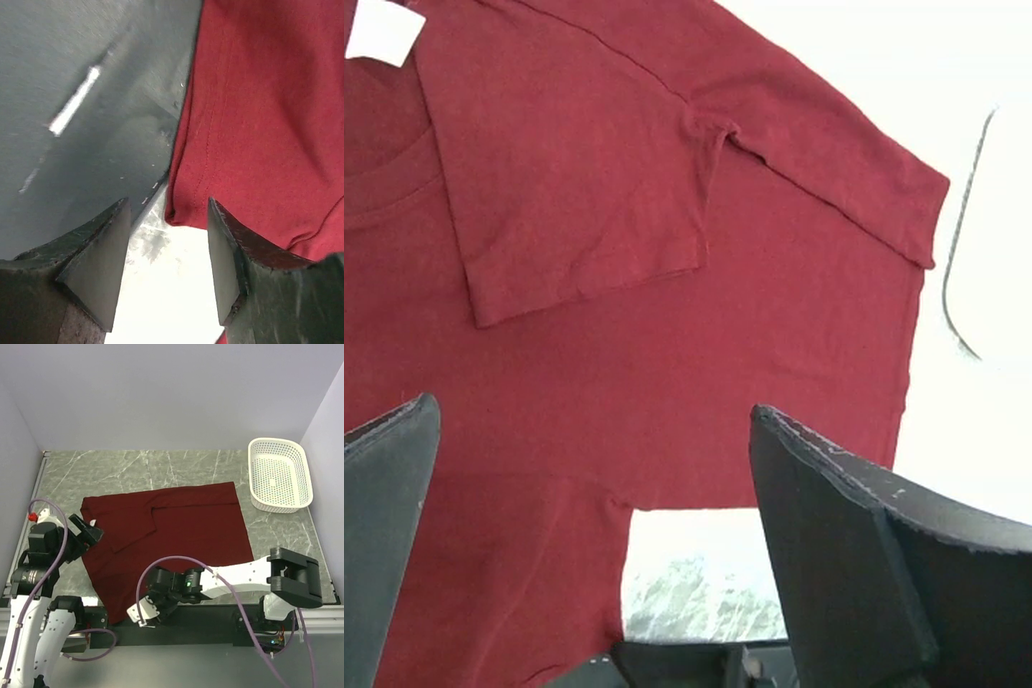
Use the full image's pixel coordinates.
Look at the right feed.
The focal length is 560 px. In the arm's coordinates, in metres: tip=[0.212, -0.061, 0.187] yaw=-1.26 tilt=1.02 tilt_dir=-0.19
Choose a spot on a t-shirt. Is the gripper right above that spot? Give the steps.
T-shirt: at (586, 289)
Going straight down, the gripper lands at: (395, 368)
Offset right in the picture ≈ 0.117 m
Offset up in the picture ≈ 0.046 m
Picture right, in the arm's axes = (cos(yaw), sin(yaw)) = (cos(-1.26), sin(-1.26)) = (0.306, -0.952)
Picture up, in the arm's axes = (-sin(yaw), cos(yaw)) = (0.952, 0.306)
Move = offset right × picture right + offset up × picture up = 0.117 × (0.306, -0.952) + 0.046 × (0.952, 0.306) = (0.080, -0.097) m
Target = tip + move = (0.212, -0.061) + (0.080, -0.097) = (0.292, -0.158) m
Distance to move = √(0.080² + (-0.097)²) = 0.126 m
Lined up (within 0.02 m)? 0.126 ≥ 0.02, so no
